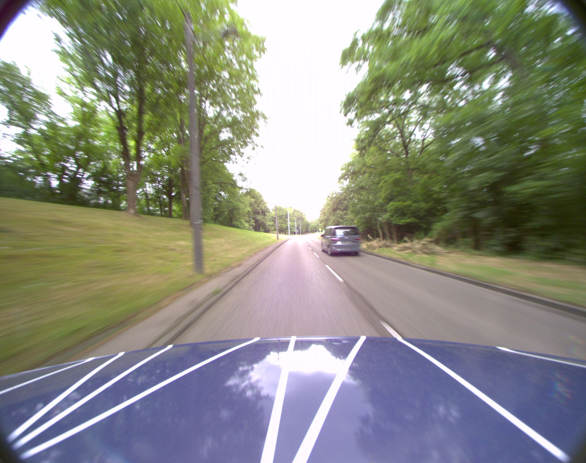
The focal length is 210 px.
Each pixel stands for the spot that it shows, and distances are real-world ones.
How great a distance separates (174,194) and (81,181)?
15.0m

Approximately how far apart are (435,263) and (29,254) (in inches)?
508

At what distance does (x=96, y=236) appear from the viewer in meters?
8.17

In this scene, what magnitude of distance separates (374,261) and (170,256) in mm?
10063

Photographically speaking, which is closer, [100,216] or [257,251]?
[100,216]

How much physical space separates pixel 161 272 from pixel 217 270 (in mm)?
2082

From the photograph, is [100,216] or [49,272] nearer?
[49,272]

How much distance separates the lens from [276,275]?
8.11 m

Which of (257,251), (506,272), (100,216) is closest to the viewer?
(506,272)

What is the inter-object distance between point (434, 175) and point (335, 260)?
1160cm

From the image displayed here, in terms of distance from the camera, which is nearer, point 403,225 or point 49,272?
point 49,272

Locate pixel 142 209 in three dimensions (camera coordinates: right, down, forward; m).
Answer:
(-20.12, -3.24, 27.37)

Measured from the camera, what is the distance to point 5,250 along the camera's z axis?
5.07m

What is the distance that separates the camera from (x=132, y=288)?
17.2 ft

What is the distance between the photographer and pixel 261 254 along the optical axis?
15.4 m

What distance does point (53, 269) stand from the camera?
5.07 metres

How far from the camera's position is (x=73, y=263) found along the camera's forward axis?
5.66 metres

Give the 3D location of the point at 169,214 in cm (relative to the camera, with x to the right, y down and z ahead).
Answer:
(-2003, -305, 3313)

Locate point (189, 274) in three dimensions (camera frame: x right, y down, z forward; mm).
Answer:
(-3692, 1443, 7256)

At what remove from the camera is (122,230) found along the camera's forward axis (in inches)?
420

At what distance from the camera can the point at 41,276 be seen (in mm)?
4644

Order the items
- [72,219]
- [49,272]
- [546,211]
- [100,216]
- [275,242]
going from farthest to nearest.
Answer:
[275,242], [100,216], [72,219], [546,211], [49,272]

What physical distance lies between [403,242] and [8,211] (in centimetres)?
2121
